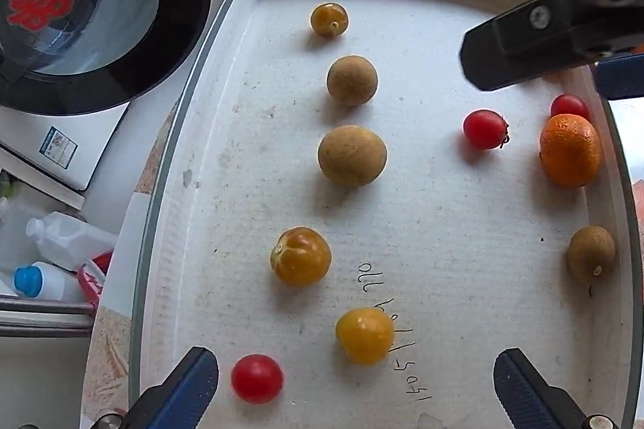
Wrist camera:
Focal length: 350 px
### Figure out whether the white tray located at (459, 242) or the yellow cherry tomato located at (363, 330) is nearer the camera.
The yellow cherry tomato located at (363, 330) and the white tray located at (459, 242) differ in depth, and the closer of them is the yellow cherry tomato.

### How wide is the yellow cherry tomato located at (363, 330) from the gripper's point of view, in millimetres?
The real width of the yellow cherry tomato located at (363, 330) is roughly 21mm.

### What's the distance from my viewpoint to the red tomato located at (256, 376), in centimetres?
Looking through the camera, the red tomato located at (256, 376) is about 12.1cm away.

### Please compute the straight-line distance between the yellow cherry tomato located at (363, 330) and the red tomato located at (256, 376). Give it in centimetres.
Taking depth into account, the yellow cherry tomato located at (363, 330) and the red tomato located at (256, 376) are 4.4cm apart.

